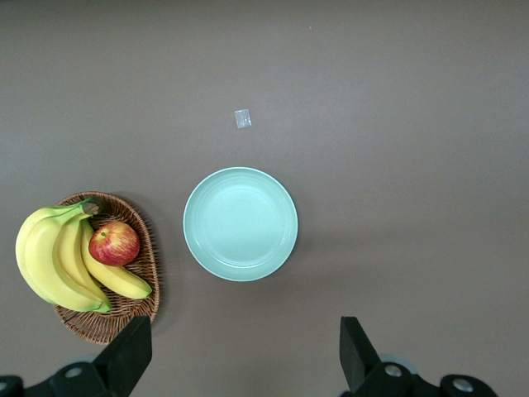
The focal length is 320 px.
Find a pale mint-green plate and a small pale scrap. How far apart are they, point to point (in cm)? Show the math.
Pale mint-green plate: pixel (240, 214), depth ≈ 56.4 cm
Small pale scrap: pixel (241, 115), depth ≈ 55.2 cm
Gap across the image ≈ 17.1 cm
Depth gap = 56.4 − 55.2 = 1.2 cm
Total distance = √(gap across the image² + depth gap²) = √(17.1² + 1.2²) = 17.1 cm
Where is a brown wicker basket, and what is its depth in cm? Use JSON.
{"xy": [94, 327], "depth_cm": 58.4}
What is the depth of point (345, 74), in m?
0.53
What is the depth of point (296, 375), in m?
0.59
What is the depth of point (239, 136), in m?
0.56
